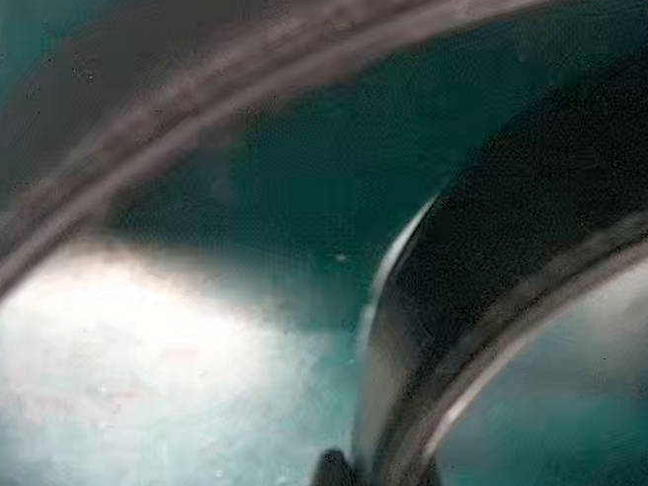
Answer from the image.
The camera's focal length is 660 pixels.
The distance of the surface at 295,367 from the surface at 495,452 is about five centimetres.
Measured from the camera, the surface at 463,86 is nine centimetres away.
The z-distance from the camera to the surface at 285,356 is eleven centimetres.
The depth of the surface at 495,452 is fourteen centimetres.
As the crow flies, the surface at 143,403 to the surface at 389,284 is four centimetres.
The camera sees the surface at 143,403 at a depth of eleven centimetres.
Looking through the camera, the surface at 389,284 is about ten centimetres away.
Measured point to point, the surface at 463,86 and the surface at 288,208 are three centimetres apart.
